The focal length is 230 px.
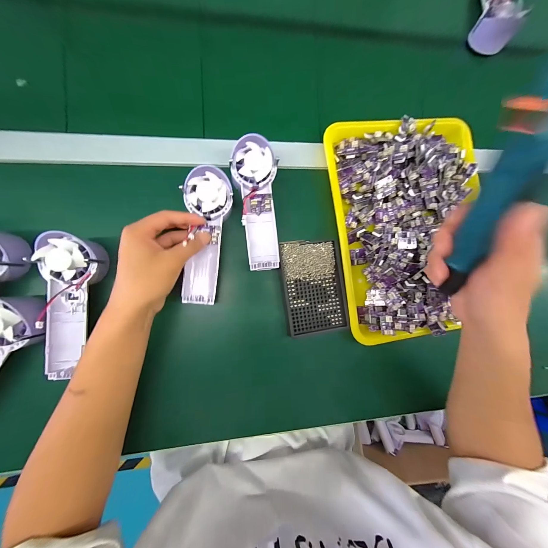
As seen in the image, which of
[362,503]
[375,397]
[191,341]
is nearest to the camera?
[362,503]

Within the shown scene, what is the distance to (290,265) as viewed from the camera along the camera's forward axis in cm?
33.9

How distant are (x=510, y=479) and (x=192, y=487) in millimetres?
365

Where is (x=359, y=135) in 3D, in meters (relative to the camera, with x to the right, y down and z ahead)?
(0.133, -0.217, 0.363)

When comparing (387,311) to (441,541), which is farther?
(387,311)

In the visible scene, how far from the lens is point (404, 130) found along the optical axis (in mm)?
357

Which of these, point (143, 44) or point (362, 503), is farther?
point (143, 44)

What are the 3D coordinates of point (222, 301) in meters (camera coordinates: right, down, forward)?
(-0.105, 0.056, 0.471)

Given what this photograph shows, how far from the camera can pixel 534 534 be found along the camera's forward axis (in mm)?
214

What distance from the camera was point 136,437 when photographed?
1.104ft

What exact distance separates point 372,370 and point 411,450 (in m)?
0.53

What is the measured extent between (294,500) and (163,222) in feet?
1.25

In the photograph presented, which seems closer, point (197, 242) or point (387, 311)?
point (197, 242)

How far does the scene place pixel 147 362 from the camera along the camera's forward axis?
0.36 meters

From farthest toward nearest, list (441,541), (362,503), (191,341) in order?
1. (191,341)
2. (362,503)
3. (441,541)

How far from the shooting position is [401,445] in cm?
78.8

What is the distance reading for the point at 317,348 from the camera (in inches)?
20.74

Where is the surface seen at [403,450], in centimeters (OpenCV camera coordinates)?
(43.4, 59.2, 77.4)

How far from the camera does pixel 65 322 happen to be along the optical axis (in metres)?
0.29

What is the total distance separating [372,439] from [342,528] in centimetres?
67.3

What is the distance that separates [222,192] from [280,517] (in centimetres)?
40.1

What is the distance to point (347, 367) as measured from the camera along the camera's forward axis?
0.51 meters

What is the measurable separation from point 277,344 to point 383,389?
235 mm
